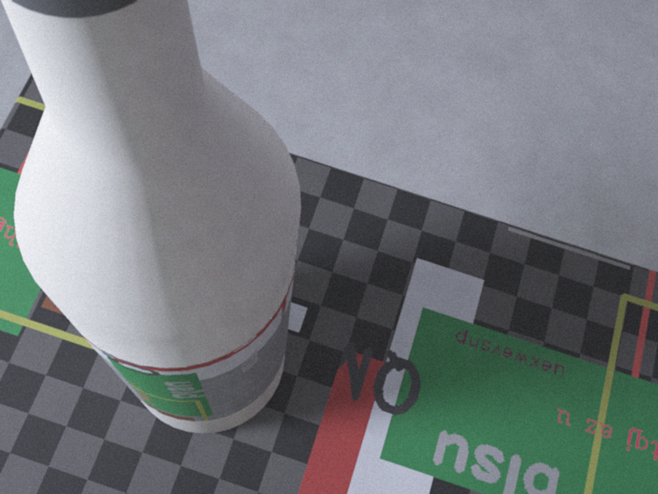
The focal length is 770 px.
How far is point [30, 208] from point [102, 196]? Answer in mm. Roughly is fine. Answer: Around 33 mm
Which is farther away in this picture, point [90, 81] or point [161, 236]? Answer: Point [161, 236]
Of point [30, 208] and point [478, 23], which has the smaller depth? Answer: Point [30, 208]
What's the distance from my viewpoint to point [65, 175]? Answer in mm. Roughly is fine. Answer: Around 163 mm
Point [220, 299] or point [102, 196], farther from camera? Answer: Point [220, 299]
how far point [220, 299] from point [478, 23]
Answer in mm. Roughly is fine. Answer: Around 1135 mm
